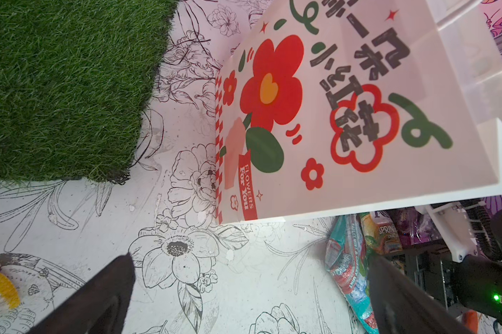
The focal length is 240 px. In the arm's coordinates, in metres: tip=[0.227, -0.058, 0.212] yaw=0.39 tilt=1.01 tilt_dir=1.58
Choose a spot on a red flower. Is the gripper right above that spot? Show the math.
Red flower: at (271, 92)
Going straight down, the gripper lands at: (155, 260)
Gap right in the image ≈ 0.061 m
Gap up in the image ≈ 0.139 m
Image right, in the arm's axes = (cos(yaw), sin(yaw)) = (cos(0.39), sin(0.39)) = (0.925, 0.380)
Image up, in the arm's axes = (-sin(yaw), cos(yaw)) = (-0.380, 0.925)
Move = gap right * image right + gap up * image up = 0.061 * (0.925, 0.380) + 0.139 * (-0.380, 0.925) = (0.004, 0.152) m
Target = tip + move = (0.227, -0.058) + (0.004, 0.152) = (0.231, 0.094) m
Length of the move = sqrt(0.004^2 + 0.152^2) = 0.152 m
Lined up (within 0.02 m)? 0.152 >= 0.02, so no
